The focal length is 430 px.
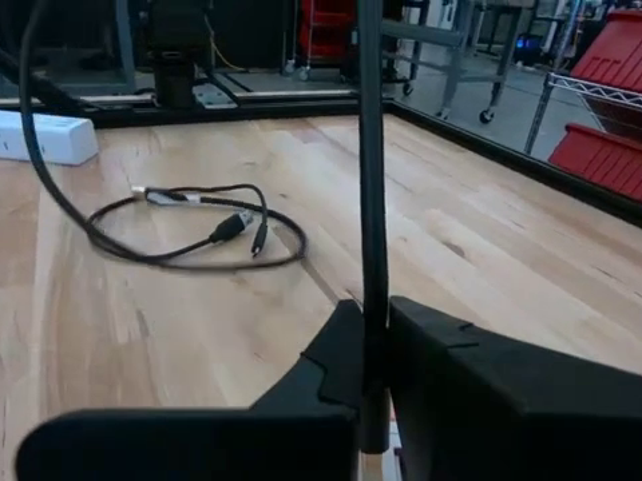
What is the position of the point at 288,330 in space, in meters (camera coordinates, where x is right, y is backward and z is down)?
(-0.019, -0.254, 0.053)

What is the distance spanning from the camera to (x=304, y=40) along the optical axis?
438.5cm

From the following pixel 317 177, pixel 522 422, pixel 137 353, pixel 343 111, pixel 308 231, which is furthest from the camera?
pixel 343 111

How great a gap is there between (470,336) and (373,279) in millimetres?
32

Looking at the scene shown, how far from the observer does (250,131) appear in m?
0.558

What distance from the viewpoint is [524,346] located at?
0.204ft

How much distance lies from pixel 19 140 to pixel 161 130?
157mm

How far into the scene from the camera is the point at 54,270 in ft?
0.906

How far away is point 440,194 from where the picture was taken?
0.453m

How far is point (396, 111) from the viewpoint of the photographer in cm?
72.0

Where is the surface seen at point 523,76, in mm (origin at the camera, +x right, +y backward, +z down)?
(2226, -4738, -1800)

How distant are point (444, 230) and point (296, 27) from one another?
4.530 meters

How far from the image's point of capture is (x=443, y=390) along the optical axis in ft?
0.209

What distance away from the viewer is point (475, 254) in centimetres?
35.4

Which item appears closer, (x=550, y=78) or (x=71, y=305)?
(x=71, y=305)

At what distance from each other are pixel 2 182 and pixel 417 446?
0.422 metres

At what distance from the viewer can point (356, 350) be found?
0.234 ft

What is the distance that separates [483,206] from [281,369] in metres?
0.298

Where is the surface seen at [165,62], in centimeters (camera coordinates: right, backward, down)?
(-21.0, -58.1, -24.0)

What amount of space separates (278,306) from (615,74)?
1.355m

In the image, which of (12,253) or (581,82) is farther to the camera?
(581,82)

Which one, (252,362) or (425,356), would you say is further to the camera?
(252,362)

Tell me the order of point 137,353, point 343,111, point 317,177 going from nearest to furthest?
point 137,353
point 317,177
point 343,111
